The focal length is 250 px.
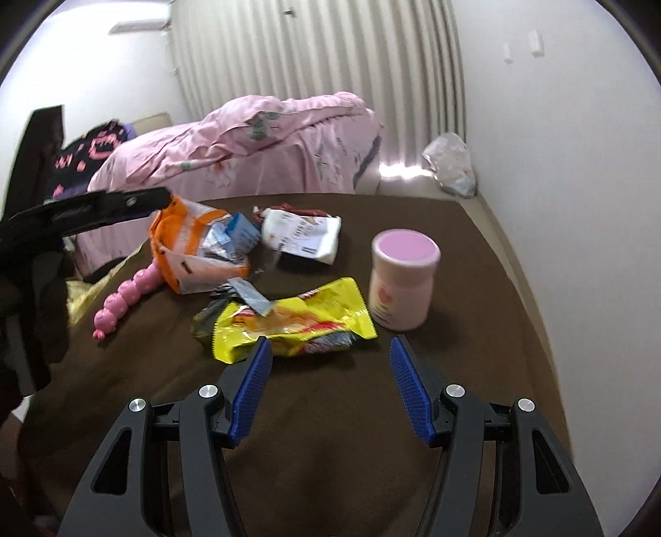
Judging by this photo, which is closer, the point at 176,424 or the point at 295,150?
the point at 176,424

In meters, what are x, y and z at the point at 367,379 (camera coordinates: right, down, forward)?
(0.025, 0.072, 0.168)

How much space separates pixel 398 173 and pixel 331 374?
7.021 feet

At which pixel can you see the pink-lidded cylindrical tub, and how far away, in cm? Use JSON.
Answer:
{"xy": [402, 281], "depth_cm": 17.5}

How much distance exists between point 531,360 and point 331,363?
0.556ft

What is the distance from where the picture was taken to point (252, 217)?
385 millimetres

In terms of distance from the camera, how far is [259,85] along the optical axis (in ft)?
6.052

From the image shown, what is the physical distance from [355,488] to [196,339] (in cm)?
16.6

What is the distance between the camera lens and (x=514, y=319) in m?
0.195

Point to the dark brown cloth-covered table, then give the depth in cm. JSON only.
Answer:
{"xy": [334, 402], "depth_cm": 15.6}

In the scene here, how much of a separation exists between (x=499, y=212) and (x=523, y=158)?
398mm

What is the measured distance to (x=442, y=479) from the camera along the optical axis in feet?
0.141

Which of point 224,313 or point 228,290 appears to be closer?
point 224,313

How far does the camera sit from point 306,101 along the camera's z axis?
62.8 cm

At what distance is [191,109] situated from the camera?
6.806ft

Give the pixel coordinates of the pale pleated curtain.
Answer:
(313, 49)

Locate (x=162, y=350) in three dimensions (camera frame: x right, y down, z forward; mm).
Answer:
(-154, 67, 190)

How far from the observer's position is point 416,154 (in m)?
1.933

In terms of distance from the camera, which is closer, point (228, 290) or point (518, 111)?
point (228, 290)

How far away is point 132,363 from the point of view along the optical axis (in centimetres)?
17.6
